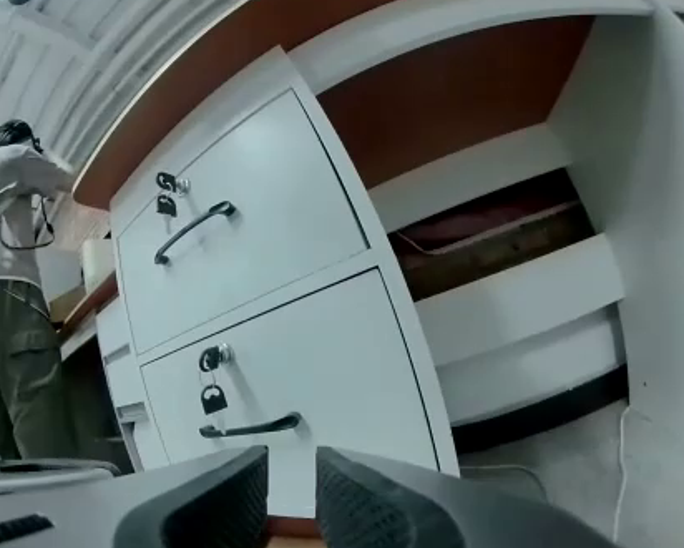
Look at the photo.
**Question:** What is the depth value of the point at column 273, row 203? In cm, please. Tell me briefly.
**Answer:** Looks like 20.5 centimeters.

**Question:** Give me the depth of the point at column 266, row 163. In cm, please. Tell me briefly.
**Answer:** 21.3 centimeters from the camera.

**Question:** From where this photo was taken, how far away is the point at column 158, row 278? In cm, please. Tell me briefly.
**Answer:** Estimated at 23.8 centimeters.

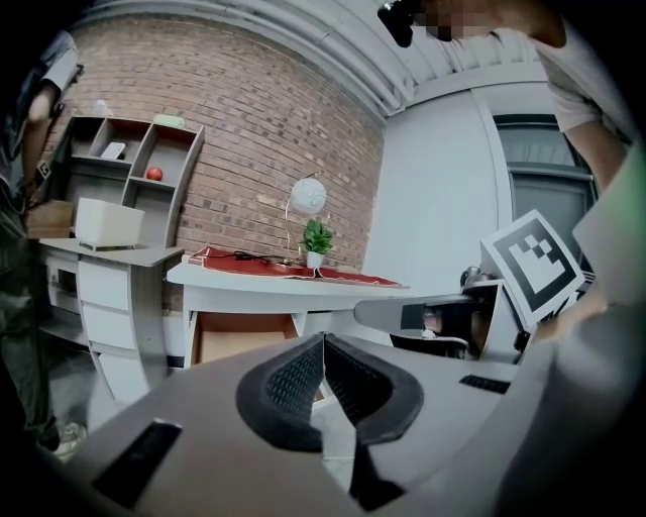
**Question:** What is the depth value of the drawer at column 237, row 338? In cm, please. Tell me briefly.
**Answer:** Looks like 40.5 centimeters.

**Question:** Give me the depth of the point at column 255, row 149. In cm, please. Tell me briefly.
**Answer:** 76.4 centimeters from the camera.

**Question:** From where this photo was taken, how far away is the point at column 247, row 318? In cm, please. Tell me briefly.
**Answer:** Estimated at 42.5 centimeters.

